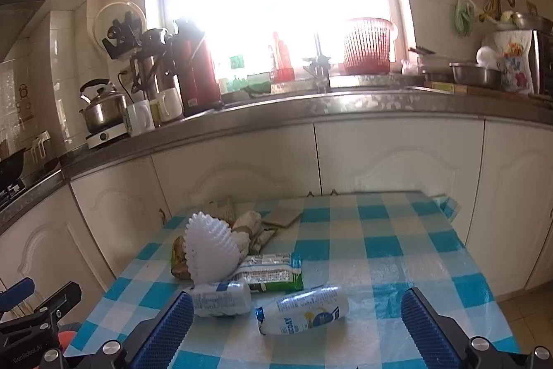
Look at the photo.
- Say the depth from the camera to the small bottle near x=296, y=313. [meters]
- 0.239 meters
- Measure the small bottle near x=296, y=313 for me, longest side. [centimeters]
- 9.3 centimeters
